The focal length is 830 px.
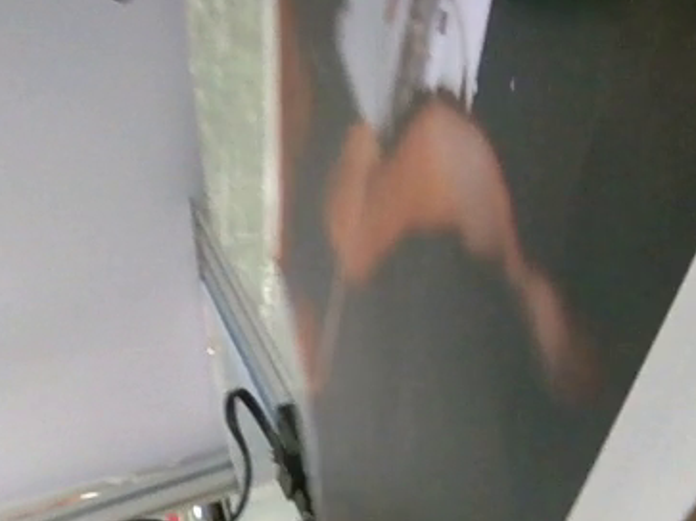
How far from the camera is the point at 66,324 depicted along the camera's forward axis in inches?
24.88

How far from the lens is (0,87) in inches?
19.62

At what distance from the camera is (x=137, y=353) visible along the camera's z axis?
0.686 metres

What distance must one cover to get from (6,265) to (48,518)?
27.5cm

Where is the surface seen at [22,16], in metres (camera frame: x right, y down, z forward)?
(-0.192, -0.143, 0.479)

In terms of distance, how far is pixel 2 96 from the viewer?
50.2 cm

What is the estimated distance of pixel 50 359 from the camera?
0.644m

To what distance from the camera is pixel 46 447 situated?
2.303ft

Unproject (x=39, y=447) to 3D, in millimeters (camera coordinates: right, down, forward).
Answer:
(-273, 165, 698)

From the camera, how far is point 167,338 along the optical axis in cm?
68.9

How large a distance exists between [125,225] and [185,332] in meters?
0.129

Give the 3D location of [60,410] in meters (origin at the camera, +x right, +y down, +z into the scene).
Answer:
(-0.248, 0.129, 0.684)

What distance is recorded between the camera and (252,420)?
0.546 meters

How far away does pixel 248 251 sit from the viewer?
50.9 cm
